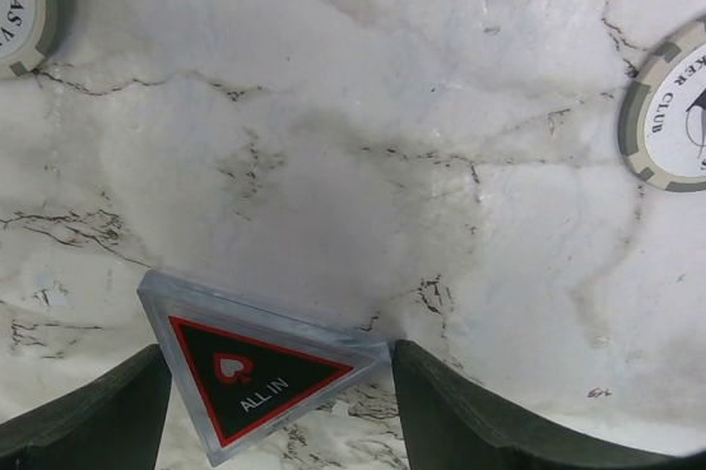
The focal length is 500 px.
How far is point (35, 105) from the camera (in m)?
0.11
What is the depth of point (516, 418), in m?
0.09
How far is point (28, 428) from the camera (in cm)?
8.5
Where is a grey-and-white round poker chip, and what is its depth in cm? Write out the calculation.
Position in the image: (662, 120)
Edge pixels: (662, 43), (662, 187)
Span in the image = 187 - 43 = 144 px
Actual span ≈ 3.3 cm
Distance = focal length · actual span / span in the image = 500 · 3.3 / 144 = 11.5 cm
